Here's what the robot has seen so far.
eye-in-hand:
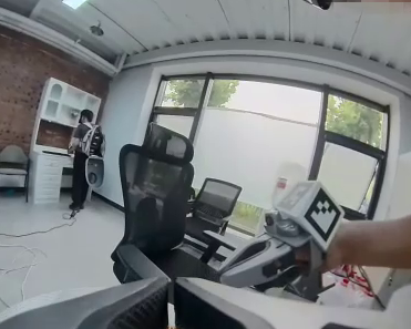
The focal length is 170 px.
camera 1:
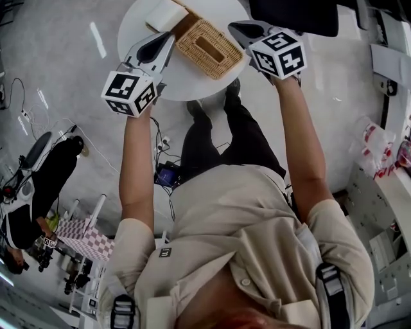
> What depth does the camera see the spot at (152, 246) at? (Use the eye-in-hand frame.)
Approximately 2.7 ft
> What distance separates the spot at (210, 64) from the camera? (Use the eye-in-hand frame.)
Approximately 7.9 ft
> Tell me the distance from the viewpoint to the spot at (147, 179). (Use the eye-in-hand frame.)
Approximately 2.7 ft
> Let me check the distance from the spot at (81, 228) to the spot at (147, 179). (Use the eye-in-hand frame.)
Approximately 4.9 ft
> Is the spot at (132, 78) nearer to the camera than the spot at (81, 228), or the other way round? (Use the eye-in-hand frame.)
The spot at (81, 228)
